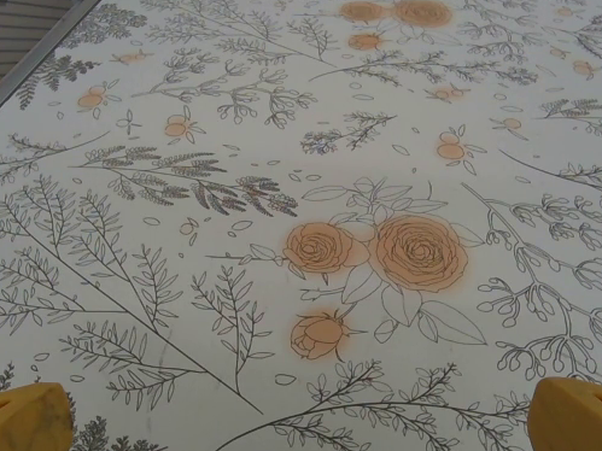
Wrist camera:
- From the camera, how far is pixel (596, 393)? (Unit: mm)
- 83 mm
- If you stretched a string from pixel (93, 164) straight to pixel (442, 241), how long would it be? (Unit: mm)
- 168 mm
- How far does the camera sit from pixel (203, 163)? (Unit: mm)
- 231 mm
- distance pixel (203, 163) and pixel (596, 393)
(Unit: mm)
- 188 mm
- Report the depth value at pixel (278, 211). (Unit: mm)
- 211 mm
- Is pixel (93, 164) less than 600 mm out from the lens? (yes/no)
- yes
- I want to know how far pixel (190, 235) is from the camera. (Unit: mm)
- 203 mm
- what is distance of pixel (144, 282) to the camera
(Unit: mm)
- 188 mm
